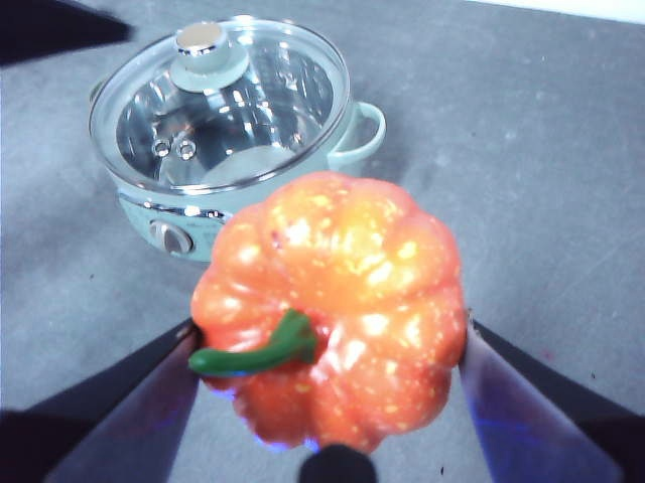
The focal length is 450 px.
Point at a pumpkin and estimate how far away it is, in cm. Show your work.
Location: (334, 311)
Endpoints: (193, 299), (465, 321)
Size in pixels = √((465 - 193)² + (321 - 299)²) = 273 px
True size ≈ 7.6 cm
Distance = focal length · true size / size in pixels = 450 · 7.6 / 273 = 12.5 cm
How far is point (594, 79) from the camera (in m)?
0.582
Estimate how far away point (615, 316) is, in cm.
40.7
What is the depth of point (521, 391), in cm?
10.7
